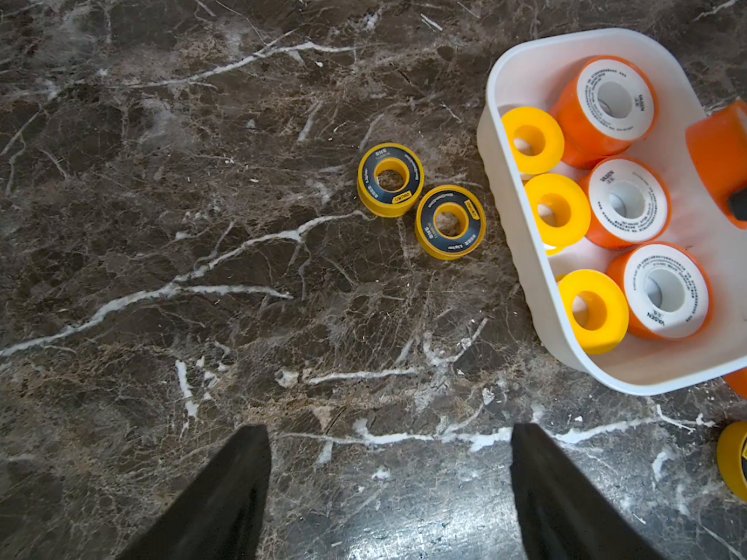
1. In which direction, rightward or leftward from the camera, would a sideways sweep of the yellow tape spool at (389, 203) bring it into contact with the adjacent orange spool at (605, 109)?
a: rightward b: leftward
a: rightward
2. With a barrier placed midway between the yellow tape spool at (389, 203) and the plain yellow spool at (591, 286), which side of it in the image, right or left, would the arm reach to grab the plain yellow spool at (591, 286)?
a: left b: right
b: right
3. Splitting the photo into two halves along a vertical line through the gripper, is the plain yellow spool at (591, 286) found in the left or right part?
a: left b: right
b: right
